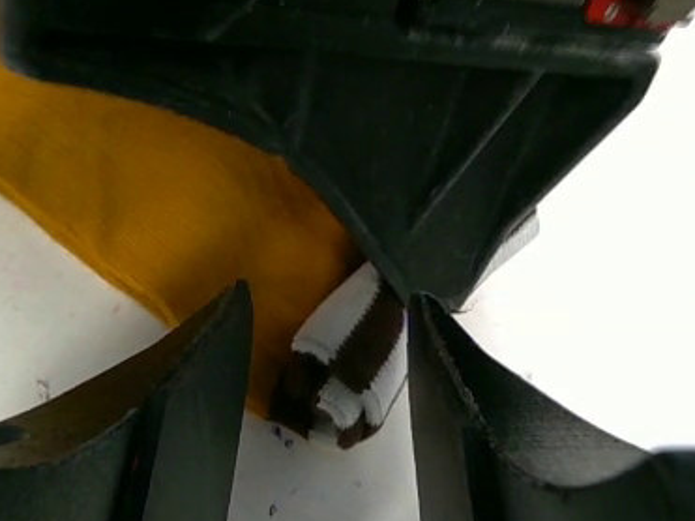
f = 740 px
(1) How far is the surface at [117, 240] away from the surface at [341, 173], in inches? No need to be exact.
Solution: Roughly 3 in.
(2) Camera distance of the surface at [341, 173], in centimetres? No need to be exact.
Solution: About 12 cm from the camera.
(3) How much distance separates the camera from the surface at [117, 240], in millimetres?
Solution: Looks like 164 mm.
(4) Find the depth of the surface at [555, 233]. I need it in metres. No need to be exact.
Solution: About 0.23 m.
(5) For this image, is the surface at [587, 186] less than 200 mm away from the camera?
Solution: no
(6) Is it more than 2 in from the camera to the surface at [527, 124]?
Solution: yes
